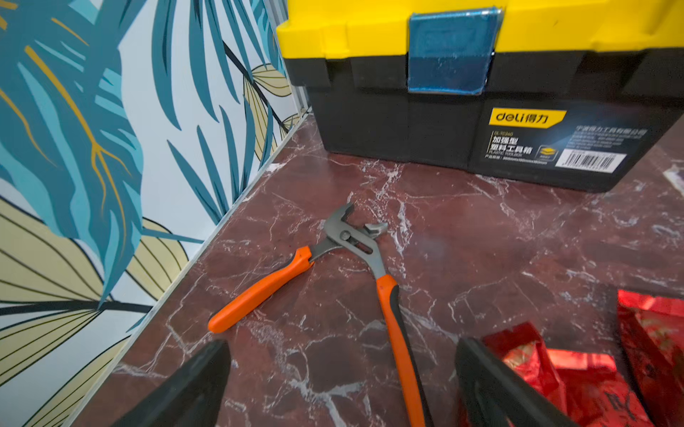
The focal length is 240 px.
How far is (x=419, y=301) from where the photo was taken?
0.209 metres

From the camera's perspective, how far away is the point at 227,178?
391mm

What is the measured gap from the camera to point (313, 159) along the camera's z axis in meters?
0.364

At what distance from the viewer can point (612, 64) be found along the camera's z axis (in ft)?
0.541

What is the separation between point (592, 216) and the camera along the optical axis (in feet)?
0.747

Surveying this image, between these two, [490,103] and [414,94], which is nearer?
[490,103]

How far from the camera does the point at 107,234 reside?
25.7 cm

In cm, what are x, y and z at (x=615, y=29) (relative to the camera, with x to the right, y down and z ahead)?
(17.0, -10.7, 14.9)

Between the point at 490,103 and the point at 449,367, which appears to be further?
the point at 490,103

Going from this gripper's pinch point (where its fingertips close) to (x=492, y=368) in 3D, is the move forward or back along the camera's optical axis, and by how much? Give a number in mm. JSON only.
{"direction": "back", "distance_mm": 21}

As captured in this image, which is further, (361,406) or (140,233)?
(140,233)

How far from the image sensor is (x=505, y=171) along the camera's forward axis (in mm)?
260

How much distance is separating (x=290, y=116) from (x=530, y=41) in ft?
1.428

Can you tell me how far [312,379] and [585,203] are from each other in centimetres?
30.0

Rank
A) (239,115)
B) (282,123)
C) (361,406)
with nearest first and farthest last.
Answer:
(361,406) → (239,115) → (282,123)

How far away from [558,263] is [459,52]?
0.614 ft

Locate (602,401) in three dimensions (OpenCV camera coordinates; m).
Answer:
(0.143, 0.097, 0.131)

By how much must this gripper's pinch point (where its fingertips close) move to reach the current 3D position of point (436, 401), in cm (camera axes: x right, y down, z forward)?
(6.6, 7.2, 7.0)

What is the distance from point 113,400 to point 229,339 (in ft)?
0.343

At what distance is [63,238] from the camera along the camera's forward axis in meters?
0.226

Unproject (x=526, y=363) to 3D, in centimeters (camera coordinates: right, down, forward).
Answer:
(10.6, 8.1, 13.7)

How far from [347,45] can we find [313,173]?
15.9cm

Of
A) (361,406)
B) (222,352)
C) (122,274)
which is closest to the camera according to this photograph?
(222,352)

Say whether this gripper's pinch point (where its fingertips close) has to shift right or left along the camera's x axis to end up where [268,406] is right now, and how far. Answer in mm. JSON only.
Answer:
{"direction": "left", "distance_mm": 55}

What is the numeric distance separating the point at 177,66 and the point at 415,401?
40.4 centimetres

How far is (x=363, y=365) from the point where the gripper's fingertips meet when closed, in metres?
0.111

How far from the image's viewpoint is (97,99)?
234 millimetres
